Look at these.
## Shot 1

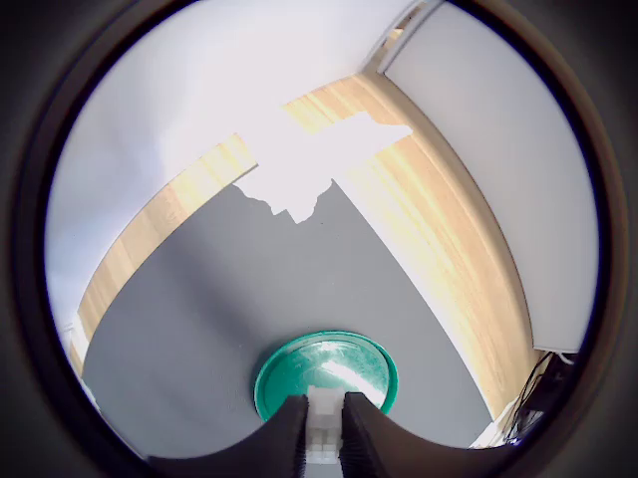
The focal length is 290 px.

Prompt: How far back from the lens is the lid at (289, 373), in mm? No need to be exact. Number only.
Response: 141

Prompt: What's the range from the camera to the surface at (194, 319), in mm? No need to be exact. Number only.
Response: 138

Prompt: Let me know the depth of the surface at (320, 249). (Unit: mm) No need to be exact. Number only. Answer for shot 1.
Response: 157

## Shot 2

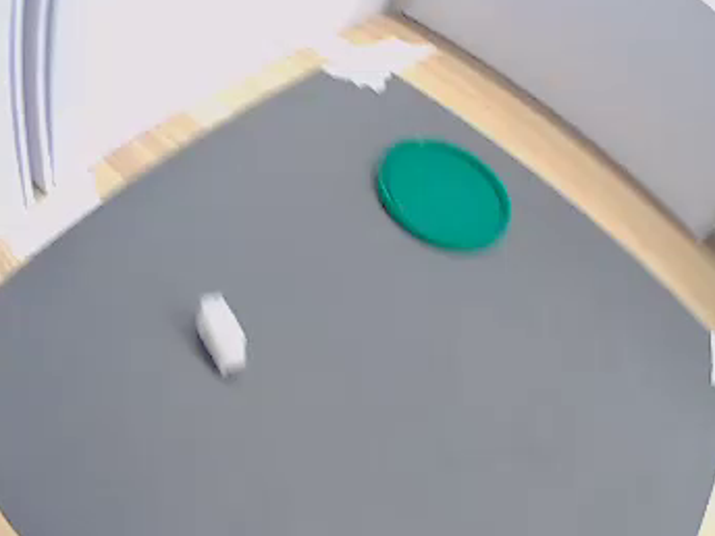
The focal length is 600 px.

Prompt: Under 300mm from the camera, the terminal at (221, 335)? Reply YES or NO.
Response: YES

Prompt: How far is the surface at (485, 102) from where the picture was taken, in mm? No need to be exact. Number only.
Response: 444

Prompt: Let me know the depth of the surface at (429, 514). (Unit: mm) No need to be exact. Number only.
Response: 241

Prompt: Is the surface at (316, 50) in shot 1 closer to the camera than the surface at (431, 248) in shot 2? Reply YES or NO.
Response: YES

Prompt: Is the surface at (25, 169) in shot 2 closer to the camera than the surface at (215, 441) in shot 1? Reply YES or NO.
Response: NO

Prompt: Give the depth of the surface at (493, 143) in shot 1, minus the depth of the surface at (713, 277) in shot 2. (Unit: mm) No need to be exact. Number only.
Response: -275

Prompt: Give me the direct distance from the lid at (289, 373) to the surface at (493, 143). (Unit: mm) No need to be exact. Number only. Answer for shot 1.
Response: 196

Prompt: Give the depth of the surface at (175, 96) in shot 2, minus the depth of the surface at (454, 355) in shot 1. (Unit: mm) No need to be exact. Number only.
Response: 167

